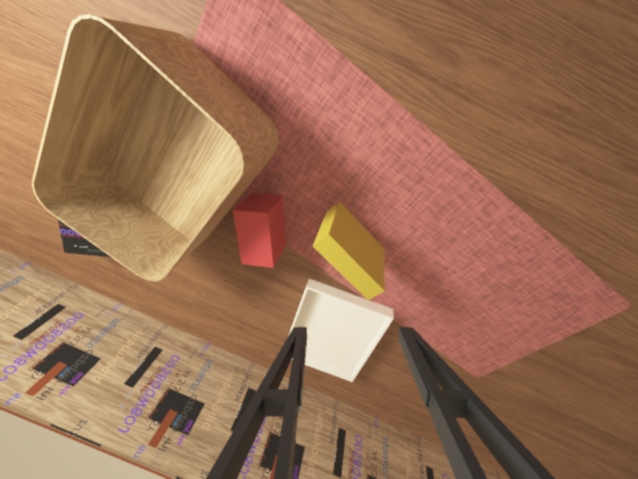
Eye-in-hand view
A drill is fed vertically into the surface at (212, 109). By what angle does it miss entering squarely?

90°

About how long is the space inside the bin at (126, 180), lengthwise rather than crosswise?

219 millimeters

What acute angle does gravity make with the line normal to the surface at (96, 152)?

90°

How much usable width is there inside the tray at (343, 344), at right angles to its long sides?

126 millimeters

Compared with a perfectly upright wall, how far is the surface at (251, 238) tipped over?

90°

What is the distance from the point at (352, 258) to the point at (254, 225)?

119 millimeters

